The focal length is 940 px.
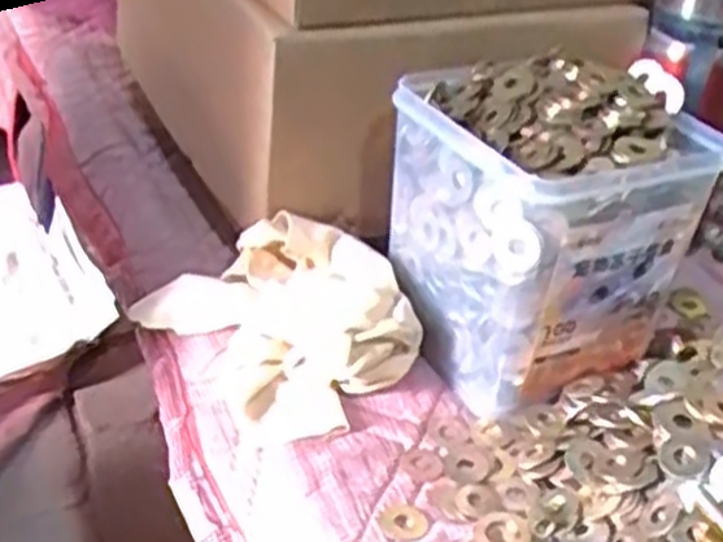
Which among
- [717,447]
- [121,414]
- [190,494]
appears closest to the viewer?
[717,447]

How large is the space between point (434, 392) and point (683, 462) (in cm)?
15.2

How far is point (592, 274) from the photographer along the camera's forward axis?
0.51m

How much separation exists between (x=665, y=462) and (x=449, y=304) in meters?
0.15

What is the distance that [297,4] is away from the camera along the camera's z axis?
0.54 metres

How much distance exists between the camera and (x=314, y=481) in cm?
49.9

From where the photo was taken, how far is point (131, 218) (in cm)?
77.2

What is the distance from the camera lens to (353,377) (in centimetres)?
54.0

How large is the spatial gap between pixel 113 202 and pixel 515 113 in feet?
1.23

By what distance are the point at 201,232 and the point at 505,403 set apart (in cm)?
27.4

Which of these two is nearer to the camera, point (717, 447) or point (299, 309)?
point (717, 447)

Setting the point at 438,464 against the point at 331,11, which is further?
the point at 331,11

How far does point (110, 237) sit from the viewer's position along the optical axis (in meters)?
0.73

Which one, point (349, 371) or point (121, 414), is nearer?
point (349, 371)

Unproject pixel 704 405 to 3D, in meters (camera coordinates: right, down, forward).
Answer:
(0.182, 0.071, 0.497)

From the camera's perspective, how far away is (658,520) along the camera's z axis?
45.9 cm

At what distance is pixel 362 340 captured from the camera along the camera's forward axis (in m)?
0.54

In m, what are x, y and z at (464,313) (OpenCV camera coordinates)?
(0.060, 0.025, 0.547)

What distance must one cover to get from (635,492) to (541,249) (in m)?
0.13

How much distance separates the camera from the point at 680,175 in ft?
1.67

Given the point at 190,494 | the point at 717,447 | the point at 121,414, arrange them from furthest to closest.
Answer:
the point at 121,414
the point at 190,494
the point at 717,447

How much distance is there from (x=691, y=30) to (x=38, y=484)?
0.83 meters

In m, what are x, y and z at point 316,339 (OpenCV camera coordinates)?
(-0.027, 0.040, 0.556)
